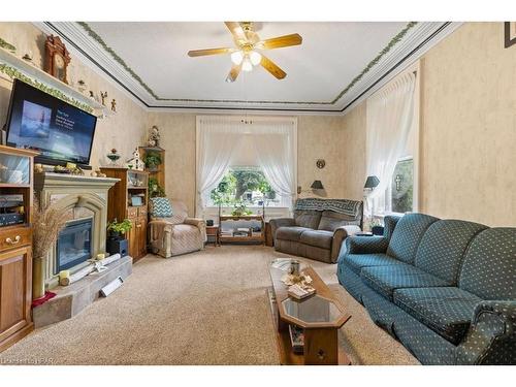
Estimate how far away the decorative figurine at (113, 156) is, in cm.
393.3
